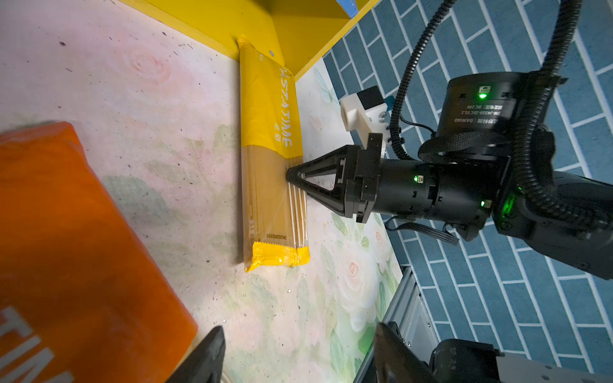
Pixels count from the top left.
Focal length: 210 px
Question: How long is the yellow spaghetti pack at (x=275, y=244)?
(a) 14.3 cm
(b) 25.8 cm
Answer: (b) 25.8 cm

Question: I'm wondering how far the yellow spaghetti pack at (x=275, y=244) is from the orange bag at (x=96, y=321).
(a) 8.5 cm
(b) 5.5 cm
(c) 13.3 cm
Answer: (c) 13.3 cm

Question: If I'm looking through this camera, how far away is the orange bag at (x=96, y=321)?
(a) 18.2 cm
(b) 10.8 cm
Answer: (b) 10.8 cm

